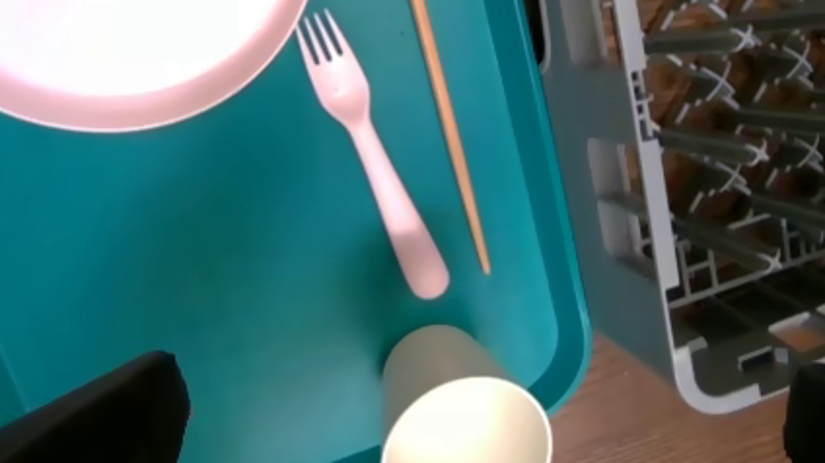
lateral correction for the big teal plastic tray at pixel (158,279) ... left
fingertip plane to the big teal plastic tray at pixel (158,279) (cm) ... 18
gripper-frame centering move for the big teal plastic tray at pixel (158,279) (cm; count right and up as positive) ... (-16, -12)
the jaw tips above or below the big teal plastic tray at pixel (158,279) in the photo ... below
